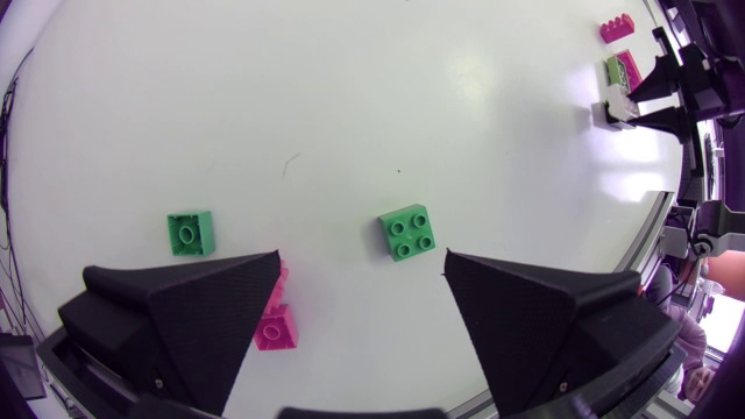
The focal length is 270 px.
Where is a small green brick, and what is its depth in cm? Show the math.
Location: (404, 222)
Edge pixels: (386, 239), (430, 224)
Apparent span = sqrt((430 - 386)^2 + (239 - 224)^2) = 46 px
Physical span ≈ 3.2 cm
Distance from the camera = focal length * physical span / apparent span = 270 * 3.2 / 46 = 18.8 cm
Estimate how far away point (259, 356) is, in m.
0.19
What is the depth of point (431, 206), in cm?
19.6
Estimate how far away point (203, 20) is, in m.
0.17
